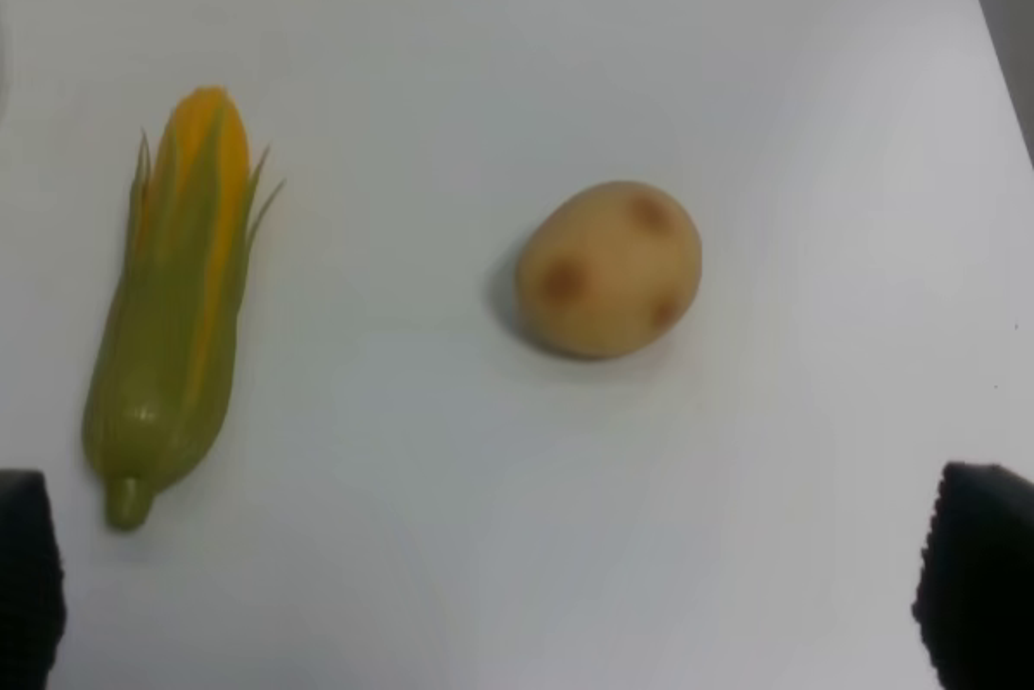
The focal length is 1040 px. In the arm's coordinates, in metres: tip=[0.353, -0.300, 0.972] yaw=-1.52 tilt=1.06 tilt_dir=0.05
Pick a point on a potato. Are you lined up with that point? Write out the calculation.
Potato: at (609, 270)
Going straight down, the gripper lands: below the image
Offset right in the image ≈ 0.043 m
Offset up in the image ≈ 0.191 m
Image right, in the arm's axes = (cos(yaw), sin(yaw)) = (cos(-1.52), sin(-1.52)) = (0.051, -0.999)
Image up, in the arm's axes = (-sin(yaw), cos(yaw)) = (0.999, 0.051)
Move = offset right × image right + offset up × image up = 0.043 × (0.051, -0.999) + 0.191 × (0.999, 0.051) = (0.193, -0.033) m
New position = tip + move = (0.353, -0.300) + (0.193, -0.033) = (0.546, -0.333) m
Length of the move = √(0.193² + (-0.033)²) = 0.196 m
Lined up (within 0.02 m)? 0.196 ≥ 0.02, so no
